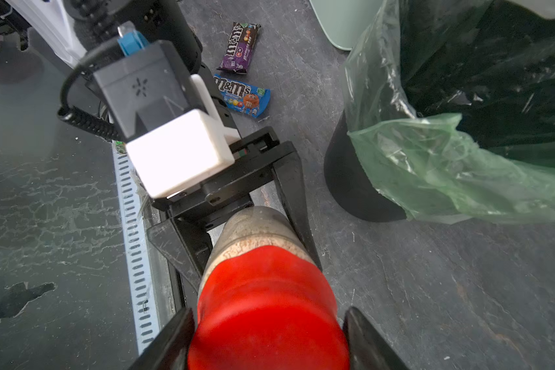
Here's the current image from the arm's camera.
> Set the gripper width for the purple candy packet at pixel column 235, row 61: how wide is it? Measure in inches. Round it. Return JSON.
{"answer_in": 2}
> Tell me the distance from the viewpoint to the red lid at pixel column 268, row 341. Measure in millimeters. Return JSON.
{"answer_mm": 77}
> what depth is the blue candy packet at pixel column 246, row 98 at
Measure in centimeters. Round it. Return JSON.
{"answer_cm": 42}
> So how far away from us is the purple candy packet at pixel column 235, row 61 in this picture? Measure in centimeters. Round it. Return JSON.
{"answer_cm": 43}
